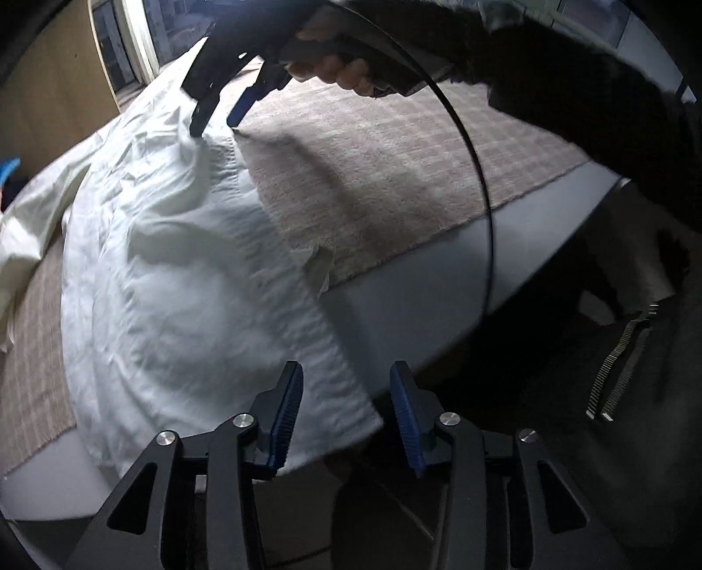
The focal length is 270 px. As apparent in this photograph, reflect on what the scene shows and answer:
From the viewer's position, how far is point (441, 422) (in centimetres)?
7.7

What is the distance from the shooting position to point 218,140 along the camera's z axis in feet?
0.69

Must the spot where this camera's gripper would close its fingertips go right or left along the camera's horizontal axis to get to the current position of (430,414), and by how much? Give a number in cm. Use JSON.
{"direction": "right", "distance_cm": 2.9}

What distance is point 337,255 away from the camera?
185 millimetres

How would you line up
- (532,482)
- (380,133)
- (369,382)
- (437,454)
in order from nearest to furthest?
(532,482), (437,454), (369,382), (380,133)

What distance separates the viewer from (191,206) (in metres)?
0.18

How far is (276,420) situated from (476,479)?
0.06 m

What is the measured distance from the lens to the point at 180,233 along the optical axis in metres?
0.16

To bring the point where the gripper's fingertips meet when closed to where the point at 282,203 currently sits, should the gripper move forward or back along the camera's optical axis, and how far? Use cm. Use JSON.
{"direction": "forward", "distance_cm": 6.9}

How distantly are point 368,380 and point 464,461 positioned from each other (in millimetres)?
99

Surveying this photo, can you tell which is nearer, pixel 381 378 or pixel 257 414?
pixel 257 414

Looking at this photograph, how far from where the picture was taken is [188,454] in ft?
0.21

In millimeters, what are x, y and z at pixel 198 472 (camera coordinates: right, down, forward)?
(-50, 58, 65)

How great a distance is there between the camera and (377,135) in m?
0.24

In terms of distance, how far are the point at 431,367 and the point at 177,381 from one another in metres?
0.16

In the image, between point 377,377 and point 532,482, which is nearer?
point 532,482

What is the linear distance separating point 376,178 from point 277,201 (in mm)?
87

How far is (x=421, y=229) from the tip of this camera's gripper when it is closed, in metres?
0.13

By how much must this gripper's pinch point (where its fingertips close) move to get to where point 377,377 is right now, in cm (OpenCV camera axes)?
(1.8, 1.4, 2.8)

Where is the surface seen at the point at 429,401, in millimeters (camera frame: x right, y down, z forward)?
(30, 38, 90)

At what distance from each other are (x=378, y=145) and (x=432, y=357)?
20.2 centimetres

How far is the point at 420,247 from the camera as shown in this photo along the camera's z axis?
7.71 inches

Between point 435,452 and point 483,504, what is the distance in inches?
1.02

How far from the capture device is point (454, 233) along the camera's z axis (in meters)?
0.20

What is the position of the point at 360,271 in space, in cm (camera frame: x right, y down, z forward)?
(0.9, -1.8, 18.3)

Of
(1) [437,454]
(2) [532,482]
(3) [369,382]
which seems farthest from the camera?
(3) [369,382]

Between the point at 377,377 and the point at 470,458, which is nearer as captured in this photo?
the point at 470,458
